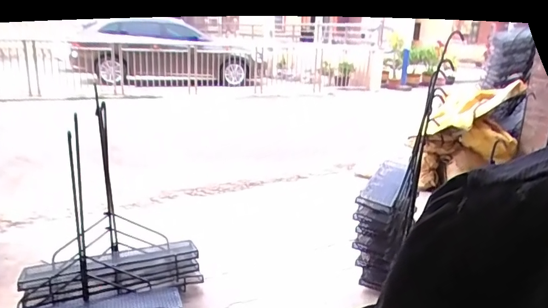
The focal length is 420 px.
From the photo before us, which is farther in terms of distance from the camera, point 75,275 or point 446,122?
point 446,122

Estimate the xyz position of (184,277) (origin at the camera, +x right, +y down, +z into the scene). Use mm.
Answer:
(-358, 493, 1660)

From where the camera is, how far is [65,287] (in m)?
1.476

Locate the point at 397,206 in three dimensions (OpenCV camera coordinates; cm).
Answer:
(51.5, 22.1, 174.1)

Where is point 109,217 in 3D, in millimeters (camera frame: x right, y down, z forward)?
(-643, 249, 1624)

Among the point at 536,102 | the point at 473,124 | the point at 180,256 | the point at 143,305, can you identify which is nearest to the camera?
the point at 143,305

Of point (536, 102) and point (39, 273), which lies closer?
point (39, 273)

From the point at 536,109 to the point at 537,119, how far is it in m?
0.057

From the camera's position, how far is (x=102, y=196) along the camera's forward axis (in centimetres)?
259.0

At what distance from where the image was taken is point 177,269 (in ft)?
5.339

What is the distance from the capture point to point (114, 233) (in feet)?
5.496

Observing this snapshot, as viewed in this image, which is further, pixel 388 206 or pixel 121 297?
pixel 388 206

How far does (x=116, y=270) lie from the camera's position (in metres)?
1.540

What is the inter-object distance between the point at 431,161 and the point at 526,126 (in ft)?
1.886

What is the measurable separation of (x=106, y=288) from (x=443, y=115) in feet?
7.062

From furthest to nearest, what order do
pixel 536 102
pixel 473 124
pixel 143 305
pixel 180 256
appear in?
pixel 473 124 → pixel 536 102 → pixel 180 256 → pixel 143 305

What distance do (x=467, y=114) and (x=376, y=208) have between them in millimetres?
1251

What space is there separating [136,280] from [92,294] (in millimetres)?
155

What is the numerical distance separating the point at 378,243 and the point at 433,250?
5.115 ft

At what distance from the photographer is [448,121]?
261.3cm

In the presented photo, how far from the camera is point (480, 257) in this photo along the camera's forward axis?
22.9cm

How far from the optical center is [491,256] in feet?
0.738

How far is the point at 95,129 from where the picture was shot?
2157 mm
